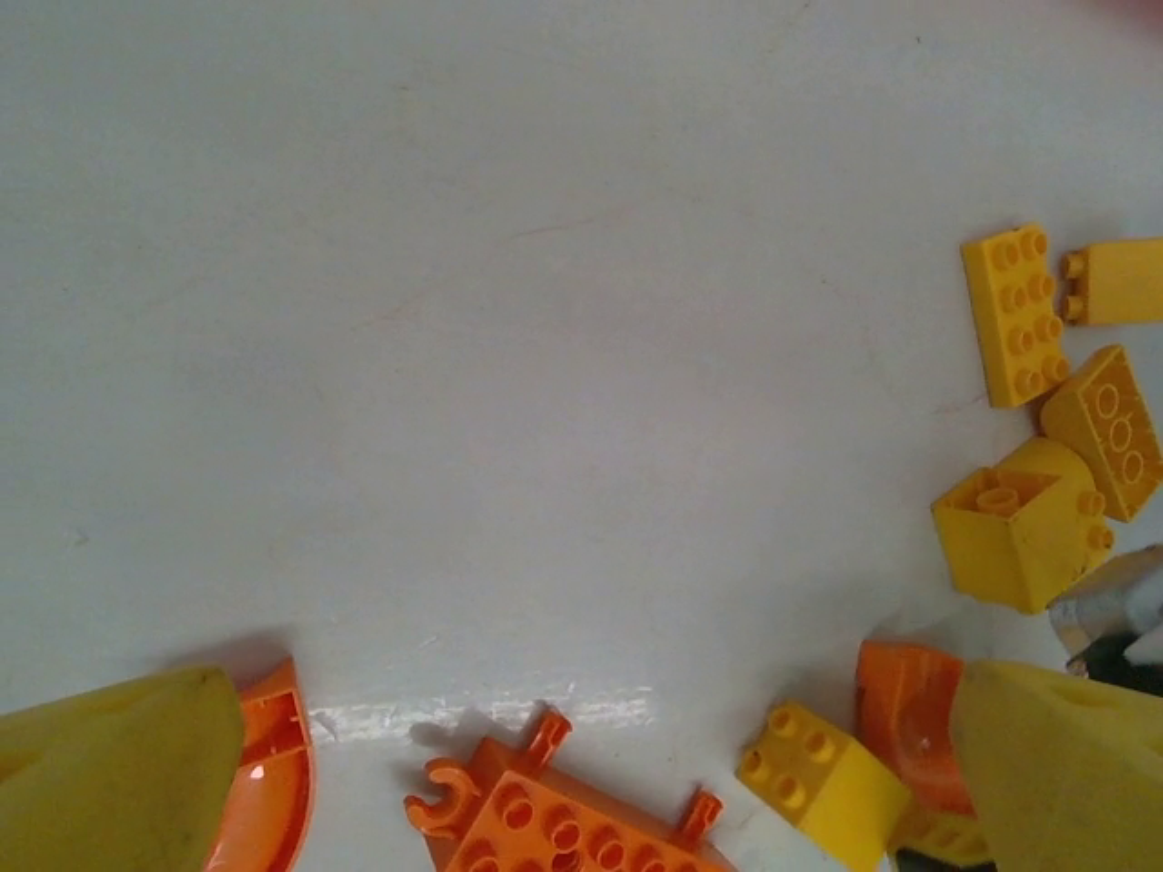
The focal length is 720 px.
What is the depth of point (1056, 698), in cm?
7.8
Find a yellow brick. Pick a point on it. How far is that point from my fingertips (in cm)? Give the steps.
Where the fingertips would meet: at (594, 700), depth ≈ 9.4 cm
Yellow brick: at (818, 772), depth ≈ 21.2 cm
Ahead = object depth - fingertip depth = 21.2 - 9.4 = 11.8 cm
Right of the fingertips ≈ 6.9 cm
Down from the fingertips ≈ 6.6 cm
Total distance = sqrt(ahead^2 + right^2 + down^2) = sqrt(11.8^2 + 6.9^2 + 6.6^2) = 15.2 cm
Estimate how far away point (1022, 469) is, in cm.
27.0
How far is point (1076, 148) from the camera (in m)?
0.284
